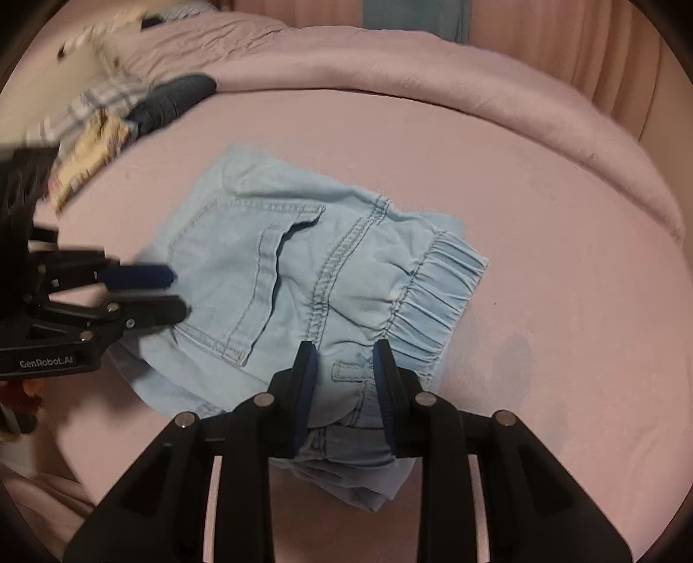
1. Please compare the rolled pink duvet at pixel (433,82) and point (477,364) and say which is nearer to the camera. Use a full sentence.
The rolled pink duvet at pixel (433,82) and point (477,364) differ in depth, and the closer of them is point (477,364).
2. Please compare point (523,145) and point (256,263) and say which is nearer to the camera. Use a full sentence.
Point (523,145) and point (256,263) differ in depth, and the closer of them is point (256,263).
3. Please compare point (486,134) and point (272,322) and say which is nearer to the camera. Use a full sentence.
Point (486,134) and point (272,322) differ in depth, and the closer of them is point (272,322).
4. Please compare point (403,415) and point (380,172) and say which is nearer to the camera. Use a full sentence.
Point (403,415) and point (380,172) differ in depth, and the closer of them is point (403,415).
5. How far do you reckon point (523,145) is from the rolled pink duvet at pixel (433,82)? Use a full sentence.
Going straight from point (523,145) to the rolled pink duvet at pixel (433,82) covers 193 millimetres.
